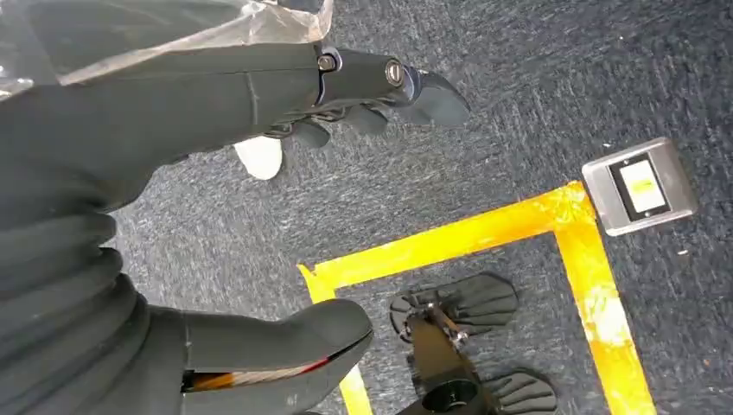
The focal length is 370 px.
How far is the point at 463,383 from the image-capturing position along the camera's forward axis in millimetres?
323

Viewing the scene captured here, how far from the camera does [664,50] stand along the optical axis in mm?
515

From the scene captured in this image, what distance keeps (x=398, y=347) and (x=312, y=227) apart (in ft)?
0.971

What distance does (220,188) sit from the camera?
2.866 feet

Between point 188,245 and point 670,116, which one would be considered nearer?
point 670,116

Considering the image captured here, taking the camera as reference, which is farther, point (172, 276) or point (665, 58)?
point (172, 276)

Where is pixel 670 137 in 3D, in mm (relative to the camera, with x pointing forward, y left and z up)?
(521, -423, 102)

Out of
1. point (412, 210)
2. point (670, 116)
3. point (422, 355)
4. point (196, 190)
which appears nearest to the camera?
point (422, 355)

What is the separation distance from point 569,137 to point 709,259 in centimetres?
25.6

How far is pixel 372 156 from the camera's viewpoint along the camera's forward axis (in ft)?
2.315

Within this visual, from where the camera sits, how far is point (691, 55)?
50.4 cm

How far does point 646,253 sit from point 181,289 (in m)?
1.007

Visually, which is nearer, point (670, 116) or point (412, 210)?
point (670, 116)

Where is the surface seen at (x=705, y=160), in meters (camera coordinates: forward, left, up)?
(0.509, -0.463, 0.068)

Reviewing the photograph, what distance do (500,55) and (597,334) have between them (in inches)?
18.52

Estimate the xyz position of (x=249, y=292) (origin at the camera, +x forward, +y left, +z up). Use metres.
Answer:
(0.871, 0.291, -0.196)

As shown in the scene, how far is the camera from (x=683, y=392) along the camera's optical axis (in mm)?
546

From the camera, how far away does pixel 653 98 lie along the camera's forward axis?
0.524m

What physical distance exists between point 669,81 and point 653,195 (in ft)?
0.530

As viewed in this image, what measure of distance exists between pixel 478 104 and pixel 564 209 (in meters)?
0.219

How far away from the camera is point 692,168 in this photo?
0.515m

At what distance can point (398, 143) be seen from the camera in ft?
2.233

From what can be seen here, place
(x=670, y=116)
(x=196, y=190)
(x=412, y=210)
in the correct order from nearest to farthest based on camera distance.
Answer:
(x=670, y=116)
(x=412, y=210)
(x=196, y=190)
